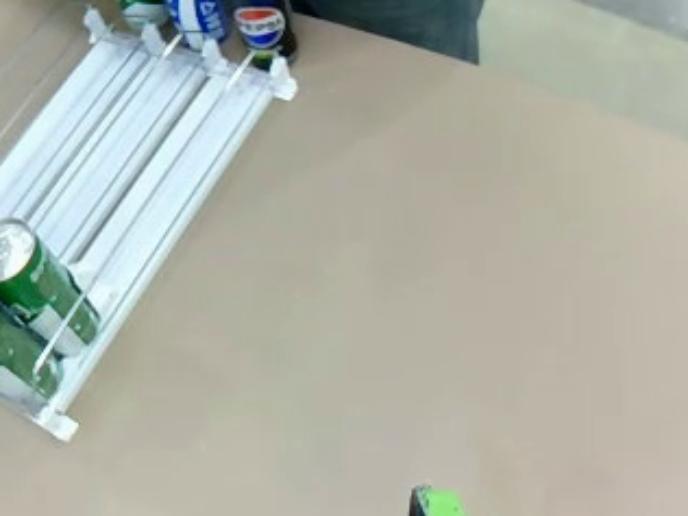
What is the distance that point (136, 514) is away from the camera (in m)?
0.545

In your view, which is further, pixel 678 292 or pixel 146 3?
pixel 146 3

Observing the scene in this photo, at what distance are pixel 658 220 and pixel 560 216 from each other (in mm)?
85

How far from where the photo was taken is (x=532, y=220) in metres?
0.629

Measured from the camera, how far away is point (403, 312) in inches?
23.76

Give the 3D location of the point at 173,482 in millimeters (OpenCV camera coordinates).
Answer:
(-123, 166, 555)

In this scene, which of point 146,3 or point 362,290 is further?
point 146,3

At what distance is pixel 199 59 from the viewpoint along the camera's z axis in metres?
0.745

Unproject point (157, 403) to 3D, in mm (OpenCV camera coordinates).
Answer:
(-141, 113, 586)

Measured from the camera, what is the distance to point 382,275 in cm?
62.0

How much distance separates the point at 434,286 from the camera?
611 mm

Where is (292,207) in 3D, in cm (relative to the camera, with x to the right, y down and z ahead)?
(-4.2, -4.2, 65.6)

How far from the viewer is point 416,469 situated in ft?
1.787

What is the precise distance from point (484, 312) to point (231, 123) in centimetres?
28.5

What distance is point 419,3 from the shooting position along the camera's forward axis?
32.31 inches

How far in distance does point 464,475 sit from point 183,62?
469mm

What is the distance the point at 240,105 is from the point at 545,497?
1.408ft

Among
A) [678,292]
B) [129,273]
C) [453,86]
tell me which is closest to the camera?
[678,292]

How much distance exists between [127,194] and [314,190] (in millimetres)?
167

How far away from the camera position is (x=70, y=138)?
0.717m

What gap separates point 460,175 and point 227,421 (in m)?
0.277

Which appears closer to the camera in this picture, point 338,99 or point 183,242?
point 183,242

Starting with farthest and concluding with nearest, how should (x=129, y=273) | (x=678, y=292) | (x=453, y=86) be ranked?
1. (x=453, y=86)
2. (x=129, y=273)
3. (x=678, y=292)
